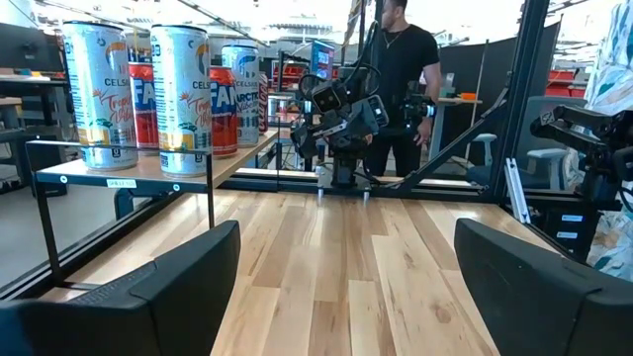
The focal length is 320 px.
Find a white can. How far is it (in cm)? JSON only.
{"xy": [181, 62], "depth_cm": 32.4}
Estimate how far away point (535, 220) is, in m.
0.730
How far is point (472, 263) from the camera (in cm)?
9.5
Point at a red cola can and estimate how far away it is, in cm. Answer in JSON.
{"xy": [221, 75], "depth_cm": 41.9}
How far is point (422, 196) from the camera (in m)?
0.757
